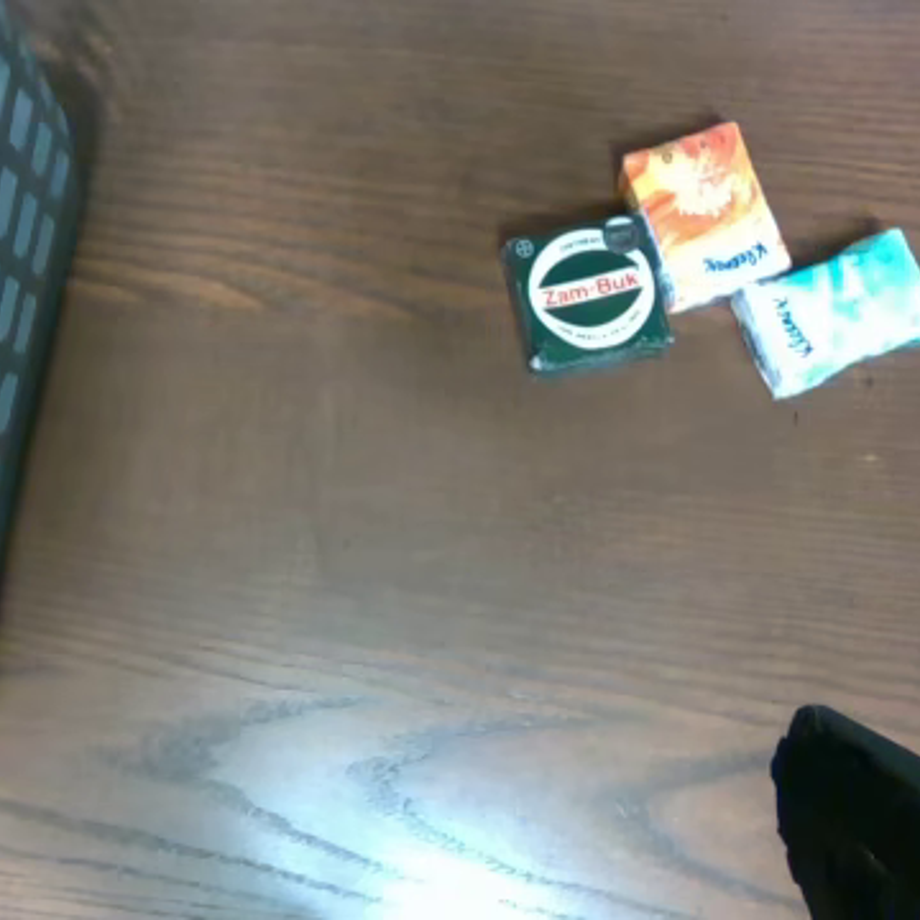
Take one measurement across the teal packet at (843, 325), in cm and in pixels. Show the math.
Real size ≈ 4.4 cm
Opposite edges: (820, 266), (858, 361)
Apparent size = sqrt((858 - 820)^2 + (361 - 266)^2) = 102 px
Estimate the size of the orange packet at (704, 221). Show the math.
Real size ≈ 7.4 cm
Opposite edges: (673, 142), (733, 292)
Apparent size = sqrt((733 - 673)^2 + (292 - 142)^2) = 162 px
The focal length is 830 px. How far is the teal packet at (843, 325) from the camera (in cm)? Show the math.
Distance = focal length * real size / apparent size = 830 * 4.4 / 102 = 35.8 cm
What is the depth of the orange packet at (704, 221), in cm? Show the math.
Distance = focal length * real size / apparent size = 830 * 7.4 / 162 = 37.9 cm
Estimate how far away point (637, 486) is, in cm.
38.4
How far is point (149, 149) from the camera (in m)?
0.42
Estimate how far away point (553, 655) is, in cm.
37.7
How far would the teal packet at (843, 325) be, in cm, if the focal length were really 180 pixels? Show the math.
Distance = focal length * real size / apparent size = 180 * 4.4 / 102 = 7.8 cm
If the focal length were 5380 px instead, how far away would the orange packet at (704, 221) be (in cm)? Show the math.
Distance = focal length * real size / apparent size = 5380 * 7.4 / 162 = 245.8 cm
